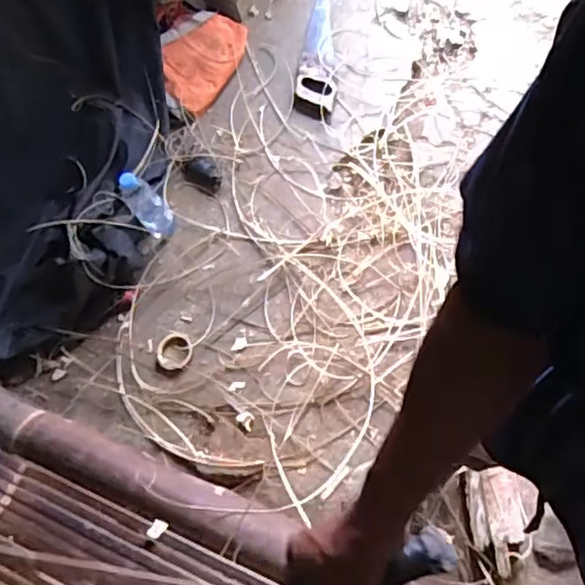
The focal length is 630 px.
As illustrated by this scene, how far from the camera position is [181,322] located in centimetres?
145.1

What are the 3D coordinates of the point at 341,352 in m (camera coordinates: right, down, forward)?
(0.107, 0.122, 1.358)

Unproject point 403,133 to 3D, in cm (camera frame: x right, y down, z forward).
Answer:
(27.4, -39.1, 148.7)

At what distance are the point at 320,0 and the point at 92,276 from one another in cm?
95.6

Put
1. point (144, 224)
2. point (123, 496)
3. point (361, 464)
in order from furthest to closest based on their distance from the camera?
point (144, 224), point (361, 464), point (123, 496)

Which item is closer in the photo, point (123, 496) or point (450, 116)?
point (123, 496)

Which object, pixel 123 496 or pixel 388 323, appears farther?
pixel 388 323

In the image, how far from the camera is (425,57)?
1.595 metres

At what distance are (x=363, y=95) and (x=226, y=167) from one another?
0.395 m

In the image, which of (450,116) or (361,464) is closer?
(361,464)

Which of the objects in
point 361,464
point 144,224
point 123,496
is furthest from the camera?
point 144,224

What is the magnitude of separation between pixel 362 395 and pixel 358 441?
97 mm

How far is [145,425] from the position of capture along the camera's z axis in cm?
140.1

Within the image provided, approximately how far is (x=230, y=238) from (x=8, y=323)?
1.651 feet

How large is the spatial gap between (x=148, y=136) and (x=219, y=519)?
0.924 metres

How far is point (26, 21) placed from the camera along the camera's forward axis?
1.392 meters

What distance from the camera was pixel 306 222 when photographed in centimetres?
146.9

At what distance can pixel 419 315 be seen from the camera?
1.354m

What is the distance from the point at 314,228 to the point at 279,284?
154 mm

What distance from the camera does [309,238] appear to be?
1454 millimetres

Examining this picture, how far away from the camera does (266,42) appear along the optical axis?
1658 mm

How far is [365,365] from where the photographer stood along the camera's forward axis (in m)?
1.354

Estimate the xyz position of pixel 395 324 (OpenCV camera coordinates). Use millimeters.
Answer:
(227, 67, 1374)
